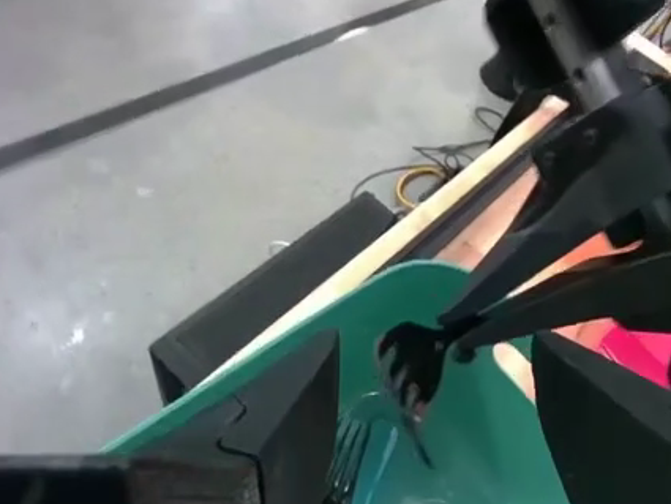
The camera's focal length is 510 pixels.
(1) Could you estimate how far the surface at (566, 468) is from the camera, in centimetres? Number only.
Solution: 8.4
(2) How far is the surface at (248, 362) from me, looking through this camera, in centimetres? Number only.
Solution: 22.3
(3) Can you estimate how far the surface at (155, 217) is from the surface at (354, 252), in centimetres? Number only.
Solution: 77.8
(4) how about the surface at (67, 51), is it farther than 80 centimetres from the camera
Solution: Yes
